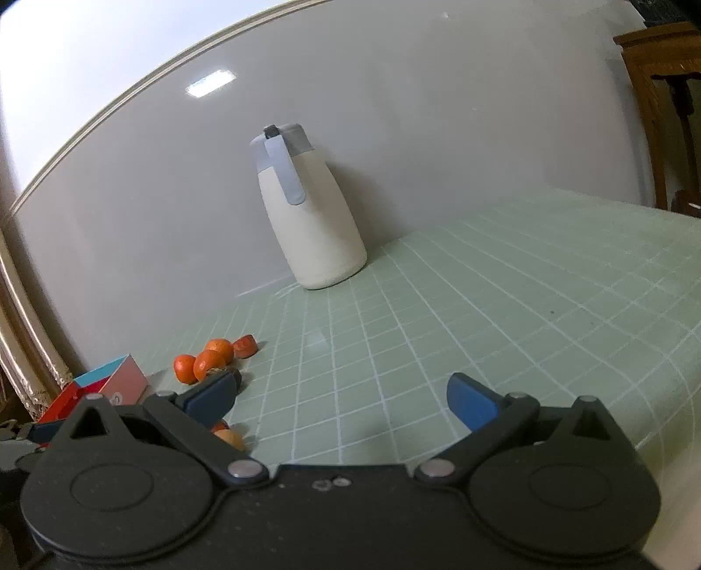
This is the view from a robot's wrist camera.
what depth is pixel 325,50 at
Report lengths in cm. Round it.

50

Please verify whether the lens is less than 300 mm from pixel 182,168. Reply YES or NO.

NO.

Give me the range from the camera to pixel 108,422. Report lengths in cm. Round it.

6

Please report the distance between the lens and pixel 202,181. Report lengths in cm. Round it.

58

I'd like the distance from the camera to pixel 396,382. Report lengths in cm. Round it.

25

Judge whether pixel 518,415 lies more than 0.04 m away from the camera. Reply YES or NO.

YES.

